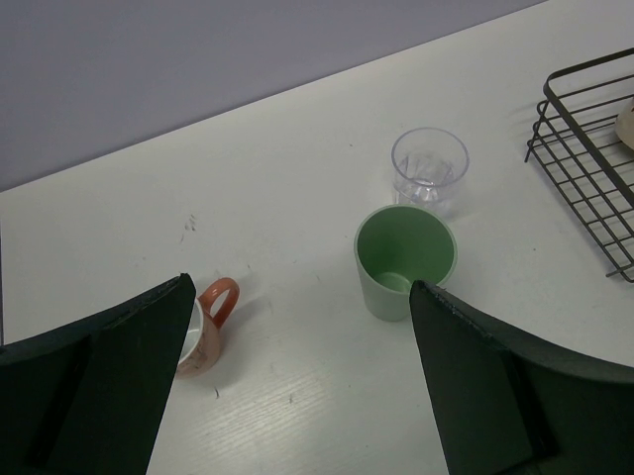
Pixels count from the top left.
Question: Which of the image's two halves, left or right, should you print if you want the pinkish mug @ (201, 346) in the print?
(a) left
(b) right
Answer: (a)

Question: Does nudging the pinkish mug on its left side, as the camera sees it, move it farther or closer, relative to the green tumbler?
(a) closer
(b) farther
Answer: (a)

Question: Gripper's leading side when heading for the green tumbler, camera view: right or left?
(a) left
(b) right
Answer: (b)

